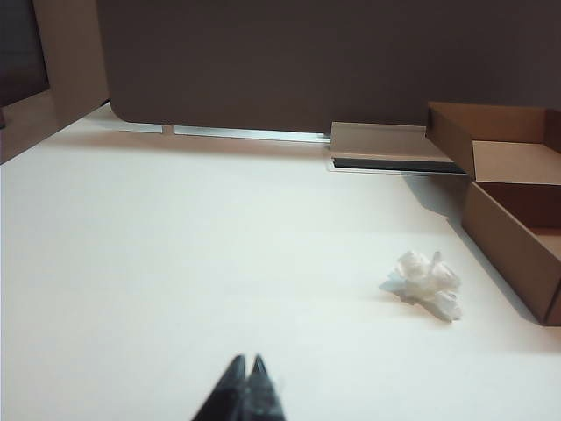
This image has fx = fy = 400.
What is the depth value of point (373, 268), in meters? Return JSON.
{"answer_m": 0.42}
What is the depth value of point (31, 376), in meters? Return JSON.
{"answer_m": 0.28}
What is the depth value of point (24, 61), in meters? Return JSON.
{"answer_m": 3.08}
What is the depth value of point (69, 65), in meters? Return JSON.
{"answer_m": 2.66}
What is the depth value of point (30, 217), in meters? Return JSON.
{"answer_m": 0.48}
